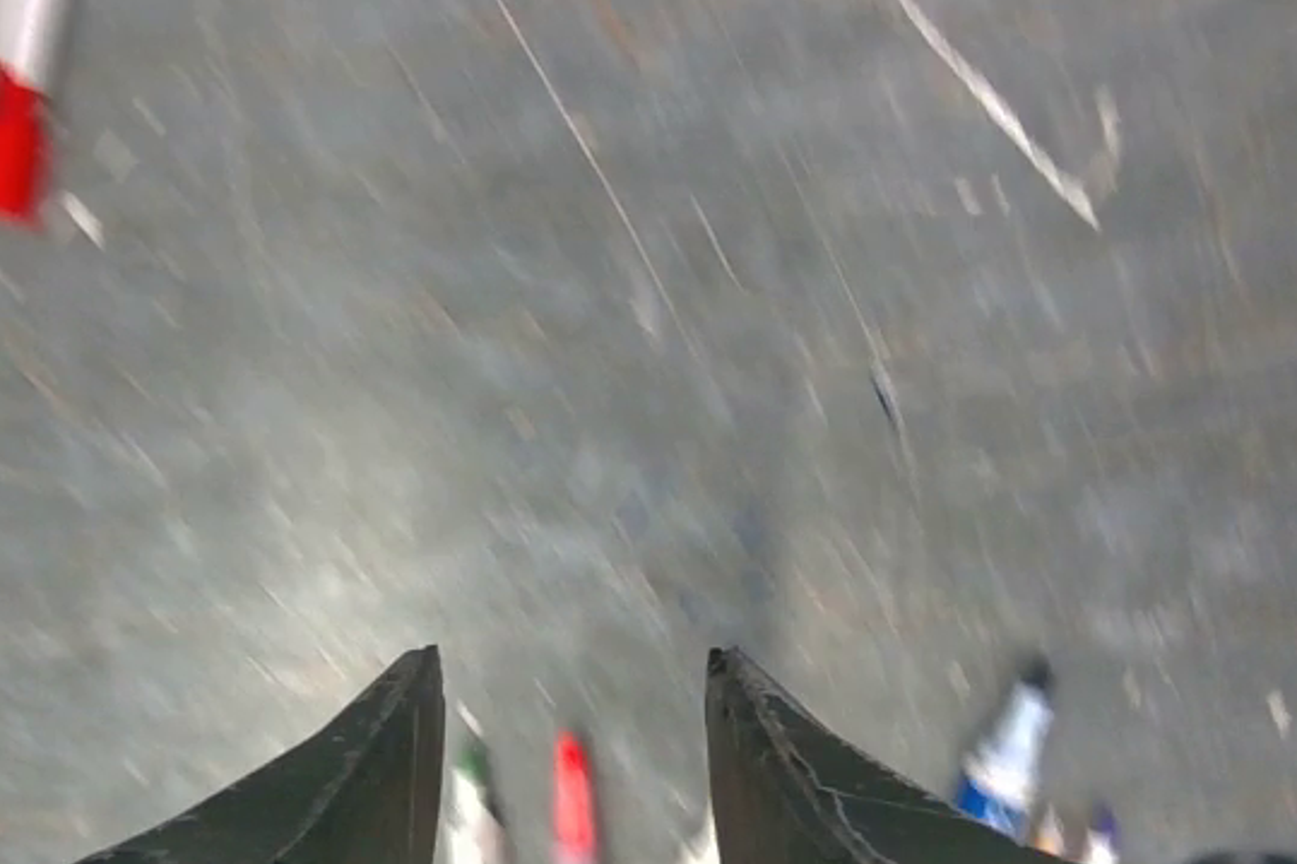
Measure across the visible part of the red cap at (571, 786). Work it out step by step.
True size ≈ 2.9 cm
Opposite edges: (567, 732), (576, 849)
Size in pixels = √((576 − 567)² + (849 − 732)²) = 117 px
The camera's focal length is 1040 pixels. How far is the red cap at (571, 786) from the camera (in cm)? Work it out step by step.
Depth = focal length × true size / size in pixels = 1040 × 2.9 / 117 = 25.8 cm
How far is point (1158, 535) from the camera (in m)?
0.237
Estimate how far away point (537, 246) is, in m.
0.247
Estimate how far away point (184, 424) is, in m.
0.262
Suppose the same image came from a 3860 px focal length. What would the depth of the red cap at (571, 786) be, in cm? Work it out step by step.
Depth = focal length × true size / size in pixels = 3860 × 2.9 / 117 = 95.7 cm
